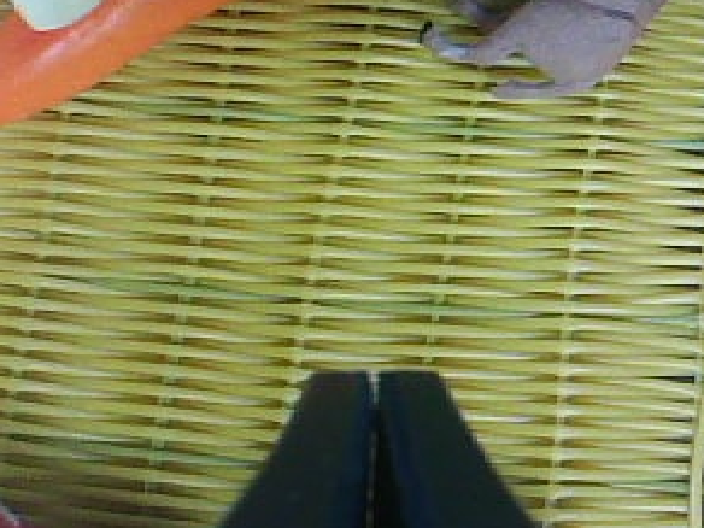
What's the depth of the point at (251, 206) in this frame, in centimetres? Format: JSON Answer: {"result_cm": 32.2}
Compare the depth of the point at (13, 83) and the point at (353, 478); which is closer to the camera? Format: JSON Answer: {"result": "point at (353, 478)"}
Taking depth into account, what's the distance between the point at (1, 449) and the point at (13, 83), in centimetres? Format: JSON Answer: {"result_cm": 9.5}
what is distance between the point at (194, 483) and the point at (681, 382)
Use centimetres. Format: JSON Answer: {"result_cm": 13.0}
